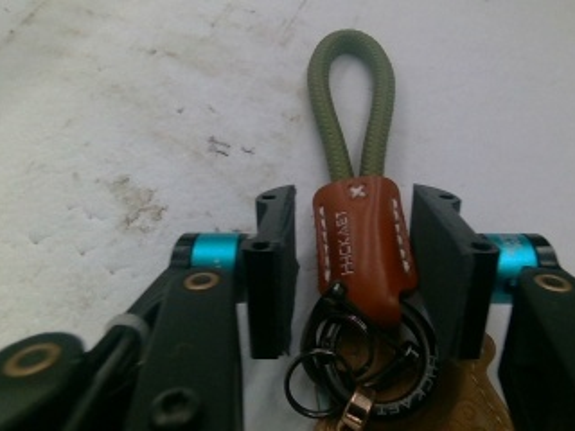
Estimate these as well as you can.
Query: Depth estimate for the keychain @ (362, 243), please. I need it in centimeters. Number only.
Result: 9.5
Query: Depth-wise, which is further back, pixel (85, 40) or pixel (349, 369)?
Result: pixel (85, 40)
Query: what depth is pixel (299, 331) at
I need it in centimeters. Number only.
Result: 10.3
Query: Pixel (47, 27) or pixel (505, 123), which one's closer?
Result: pixel (505, 123)
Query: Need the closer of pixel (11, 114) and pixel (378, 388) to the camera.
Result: pixel (378, 388)
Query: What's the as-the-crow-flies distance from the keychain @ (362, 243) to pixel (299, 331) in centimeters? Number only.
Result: 2.9
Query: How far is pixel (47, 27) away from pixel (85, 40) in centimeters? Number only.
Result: 1.7
